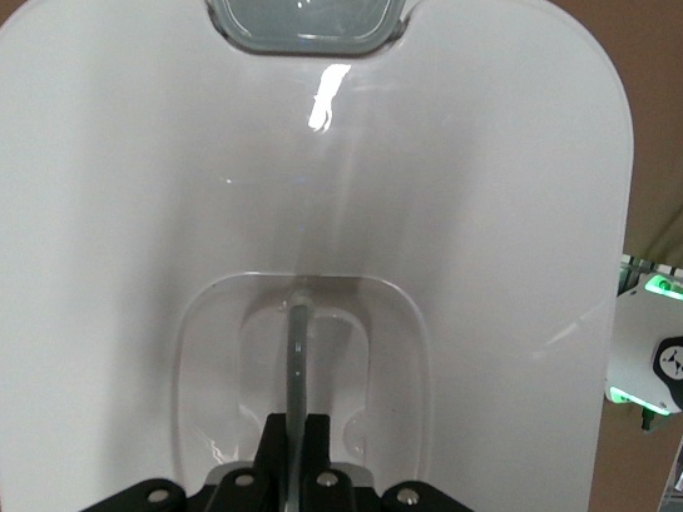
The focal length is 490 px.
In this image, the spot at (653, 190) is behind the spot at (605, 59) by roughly 47.5 cm.
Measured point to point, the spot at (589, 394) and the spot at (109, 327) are 18.3 cm apart.
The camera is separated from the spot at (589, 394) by 18.7 cm.
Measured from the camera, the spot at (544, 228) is 17.8 cm away.
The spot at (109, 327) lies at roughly 17.6 cm from the camera.
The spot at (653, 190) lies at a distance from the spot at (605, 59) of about 57.1 cm.
